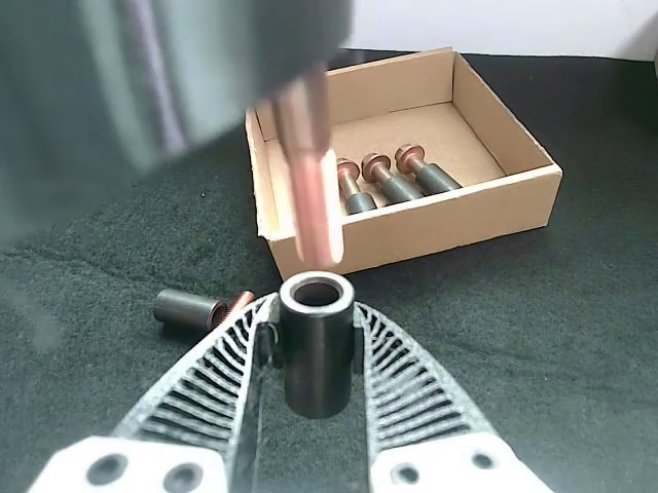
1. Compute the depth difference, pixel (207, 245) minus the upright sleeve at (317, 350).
0.190 metres.
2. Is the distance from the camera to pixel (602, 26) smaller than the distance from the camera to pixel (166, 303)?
Nope.
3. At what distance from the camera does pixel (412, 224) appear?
0.251 metres.
